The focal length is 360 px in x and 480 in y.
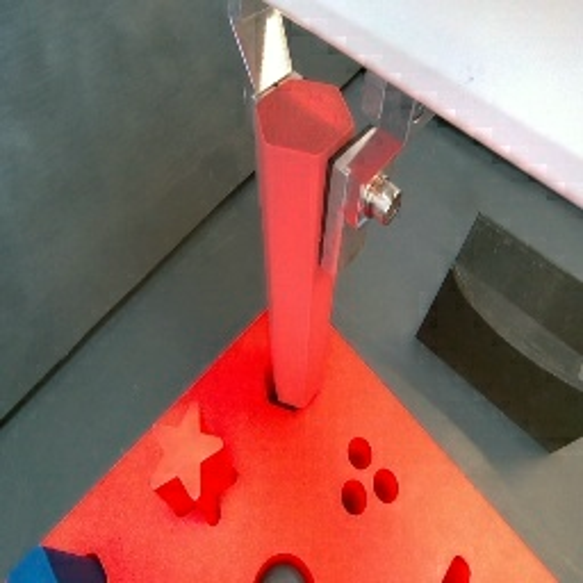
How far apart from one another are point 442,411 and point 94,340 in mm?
290

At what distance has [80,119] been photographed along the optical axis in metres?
0.28

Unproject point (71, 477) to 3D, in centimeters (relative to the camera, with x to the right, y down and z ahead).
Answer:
(-15.3, 9.9, 25.4)

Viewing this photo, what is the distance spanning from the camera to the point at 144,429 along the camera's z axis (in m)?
0.27

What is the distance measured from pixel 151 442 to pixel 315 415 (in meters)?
0.10

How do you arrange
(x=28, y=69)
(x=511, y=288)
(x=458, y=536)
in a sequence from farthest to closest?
(x=511, y=288) → (x=28, y=69) → (x=458, y=536)

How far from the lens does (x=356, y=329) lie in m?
0.31

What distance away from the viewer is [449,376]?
0.970ft

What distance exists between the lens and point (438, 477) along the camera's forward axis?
0.21 metres

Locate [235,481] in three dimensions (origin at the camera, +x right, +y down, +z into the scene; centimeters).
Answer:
(-2.9, 8.3, 20.9)

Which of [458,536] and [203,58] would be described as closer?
[458,536]

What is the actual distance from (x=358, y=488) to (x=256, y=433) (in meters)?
0.07

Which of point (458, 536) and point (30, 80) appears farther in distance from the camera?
point (30, 80)

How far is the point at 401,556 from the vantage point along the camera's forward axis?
0.20 metres

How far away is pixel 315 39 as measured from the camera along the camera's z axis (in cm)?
42.2

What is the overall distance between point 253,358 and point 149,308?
0.408 ft

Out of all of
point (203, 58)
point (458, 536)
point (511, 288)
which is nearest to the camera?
point (458, 536)

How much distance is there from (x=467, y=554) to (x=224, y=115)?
335 millimetres

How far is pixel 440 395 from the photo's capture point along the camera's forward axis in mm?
288

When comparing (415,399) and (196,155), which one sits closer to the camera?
(415,399)

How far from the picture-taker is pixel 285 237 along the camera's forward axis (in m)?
0.15

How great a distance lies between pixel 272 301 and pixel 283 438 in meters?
0.08

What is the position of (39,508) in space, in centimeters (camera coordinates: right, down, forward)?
(-16.9, 11.2, 24.4)
